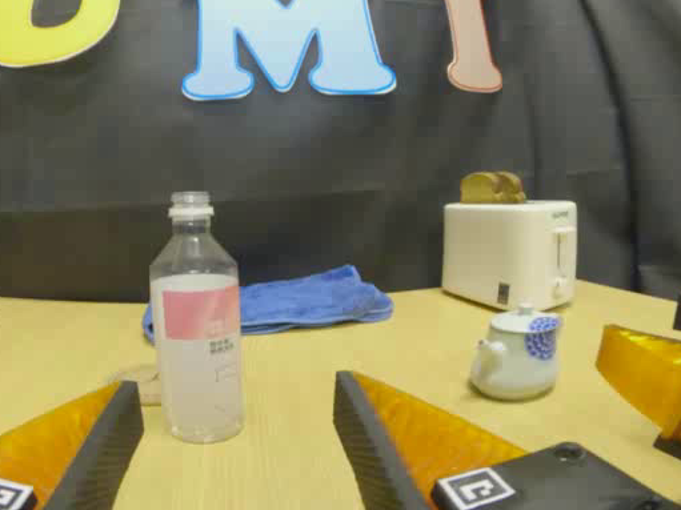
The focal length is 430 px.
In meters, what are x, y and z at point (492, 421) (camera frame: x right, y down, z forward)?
(0.131, 0.153, 0.309)

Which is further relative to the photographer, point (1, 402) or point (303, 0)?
point (303, 0)

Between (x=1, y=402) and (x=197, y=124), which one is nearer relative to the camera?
(x=1, y=402)

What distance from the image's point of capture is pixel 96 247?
653 mm

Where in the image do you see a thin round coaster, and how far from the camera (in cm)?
(137,373), 40.0 cm

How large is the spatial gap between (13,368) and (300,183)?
0.535 m

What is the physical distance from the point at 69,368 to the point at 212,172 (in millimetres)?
418

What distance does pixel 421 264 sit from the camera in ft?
2.586

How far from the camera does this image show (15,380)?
33.9cm

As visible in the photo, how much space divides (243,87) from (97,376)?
0.551 metres

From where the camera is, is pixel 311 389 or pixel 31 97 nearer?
pixel 311 389

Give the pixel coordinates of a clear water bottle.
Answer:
[195, 338]

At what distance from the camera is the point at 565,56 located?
2.624ft

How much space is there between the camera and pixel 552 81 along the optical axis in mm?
794

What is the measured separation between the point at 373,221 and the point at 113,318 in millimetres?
474

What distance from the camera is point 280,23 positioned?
64.5 cm

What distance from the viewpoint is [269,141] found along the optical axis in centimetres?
67.7

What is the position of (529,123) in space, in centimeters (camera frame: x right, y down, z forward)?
(41.8, -29.0, 80.5)

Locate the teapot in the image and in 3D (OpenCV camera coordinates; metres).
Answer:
(515,356), at (0.151, 0.098, 0.331)

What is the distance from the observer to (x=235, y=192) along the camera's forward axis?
2.219ft
